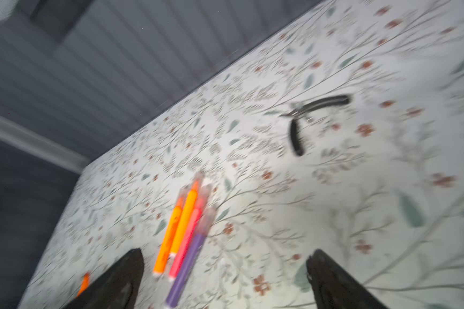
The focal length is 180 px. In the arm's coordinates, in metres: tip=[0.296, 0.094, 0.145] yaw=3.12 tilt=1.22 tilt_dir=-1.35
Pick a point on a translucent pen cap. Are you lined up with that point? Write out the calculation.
Translucent pen cap: pixel (182, 194)
Where the gripper would land if lowered vertically: (296, 283)
Offset right in the picture: about -0.173 m
Offset up in the picture: about 0.140 m
Picture right, in the arm's axes = (cos(yaw), sin(yaw)) = (cos(3.12), sin(3.12)) = (-1.000, 0.022)
Picture up, in the arm's axes = (-sin(yaw), cos(yaw)) = (-0.022, -1.000)
Move = offset right * picture right + offset up * picture up = -0.173 * (-1.000, 0.022) + 0.140 * (-0.022, -1.000) = (0.170, -0.144) m
Goal = tip + move = (0.296, 0.094) + (0.170, -0.144) = (0.466, -0.050) m
Distance to move = sqrt(0.170^2 + (-0.144)^2) = 0.223 m
Lined up (within 0.02 m)? 0.223 >= 0.02, so no
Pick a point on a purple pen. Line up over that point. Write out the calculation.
Purple pen: pixel (209, 214)
Where the gripper would land if lowered vertically: (296, 283)
Offset right in the picture: about -0.107 m
Offset up in the picture: about 0.088 m
Picture right, in the arm's axes = (cos(yaw), sin(yaw)) = (cos(3.12), sin(3.12)) = (-1.000, 0.022)
Picture up, in the arm's axes = (-sin(yaw), cos(yaw)) = (-0.022, -1.000)
Move = offset right * picture right + offset up * picture up = -0.107 * (-1.000, 0.022) + 0.088 * (-0.022, -1.000) = (0.105, -0.090) m
Goal = tip + move = (0.296, 0.094) + (0.105, -0.090) = (0.401, 0.004) m
Distance to move = sqrt(0.105^2 + (-0.090)^2) = 0.138 m
Lined up before moving (within 0.02 m)? 0.138 >= 0.02, so no
